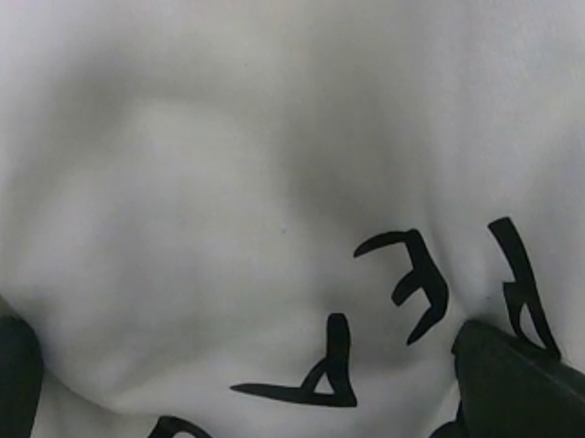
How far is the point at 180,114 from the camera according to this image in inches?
4.74

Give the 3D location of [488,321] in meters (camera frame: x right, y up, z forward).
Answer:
(0.035, -0.019, 0.129)

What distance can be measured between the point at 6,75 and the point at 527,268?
0.305 feet

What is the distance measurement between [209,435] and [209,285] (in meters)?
0.029

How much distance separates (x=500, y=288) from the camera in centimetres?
12.5

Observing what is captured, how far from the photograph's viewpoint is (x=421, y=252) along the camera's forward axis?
0.128m

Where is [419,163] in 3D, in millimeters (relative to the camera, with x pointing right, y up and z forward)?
(22, 9, 124)

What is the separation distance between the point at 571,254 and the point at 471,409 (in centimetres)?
4.0

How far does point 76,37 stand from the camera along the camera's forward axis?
0.379 ft

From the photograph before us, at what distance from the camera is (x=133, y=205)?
121 millimetres

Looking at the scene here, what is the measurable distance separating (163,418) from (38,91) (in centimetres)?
6.3

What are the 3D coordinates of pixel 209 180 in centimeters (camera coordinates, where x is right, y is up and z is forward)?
(-1.4, 0.7, 12.3)

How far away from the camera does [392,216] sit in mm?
127

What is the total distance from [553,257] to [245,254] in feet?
0.172

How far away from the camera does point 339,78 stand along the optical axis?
0.403ft

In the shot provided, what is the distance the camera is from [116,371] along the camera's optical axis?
12.7 centimetres

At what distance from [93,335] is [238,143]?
4.3cm

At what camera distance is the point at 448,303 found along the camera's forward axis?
13.0cm
